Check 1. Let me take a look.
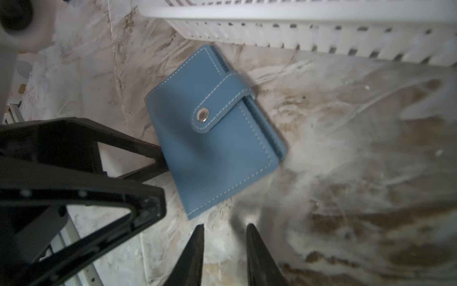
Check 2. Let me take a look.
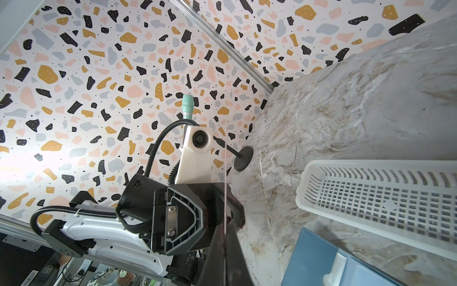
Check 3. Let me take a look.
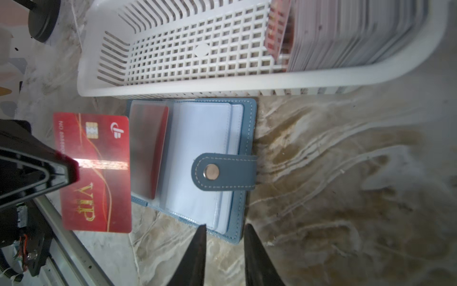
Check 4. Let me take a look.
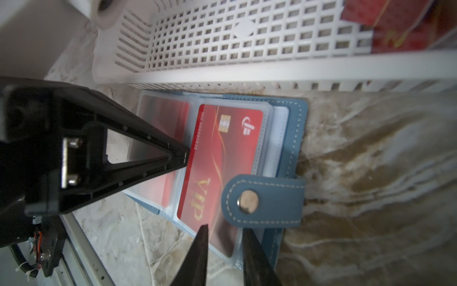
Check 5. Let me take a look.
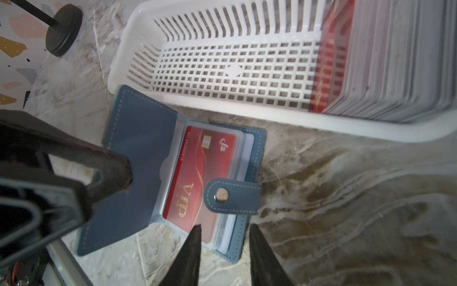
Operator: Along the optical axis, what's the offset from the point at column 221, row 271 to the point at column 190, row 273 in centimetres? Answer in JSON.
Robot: {"result_cm": -6.6}
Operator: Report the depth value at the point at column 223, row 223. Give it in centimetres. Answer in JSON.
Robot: {"result_cm": 13.3}
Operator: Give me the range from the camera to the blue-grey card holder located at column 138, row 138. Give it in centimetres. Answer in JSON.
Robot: {"result_cm": 12.3}
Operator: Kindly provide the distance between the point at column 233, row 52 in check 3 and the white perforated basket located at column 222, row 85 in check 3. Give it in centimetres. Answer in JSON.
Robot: {"result_cm": 6.1}
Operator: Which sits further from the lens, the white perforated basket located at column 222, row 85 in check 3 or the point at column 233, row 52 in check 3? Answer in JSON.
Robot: {"result": "point at column 233, row 52 in check 3"}
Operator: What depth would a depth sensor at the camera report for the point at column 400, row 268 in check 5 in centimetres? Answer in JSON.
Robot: {"result_cm": 9.3}
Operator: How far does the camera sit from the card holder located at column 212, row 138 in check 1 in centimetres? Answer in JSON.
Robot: {"result_cm": 11.0}
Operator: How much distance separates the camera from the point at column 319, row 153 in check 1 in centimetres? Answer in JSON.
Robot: {"result_cm": 9.3}
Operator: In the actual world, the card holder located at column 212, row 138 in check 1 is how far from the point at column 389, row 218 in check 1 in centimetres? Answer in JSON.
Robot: {"result_cm": 10.0}
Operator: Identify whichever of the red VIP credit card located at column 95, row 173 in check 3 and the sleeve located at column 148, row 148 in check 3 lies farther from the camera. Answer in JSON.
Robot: {"result": "sleeve"}
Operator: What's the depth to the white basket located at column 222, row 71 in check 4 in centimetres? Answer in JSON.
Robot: {"result_cm": 7.6}
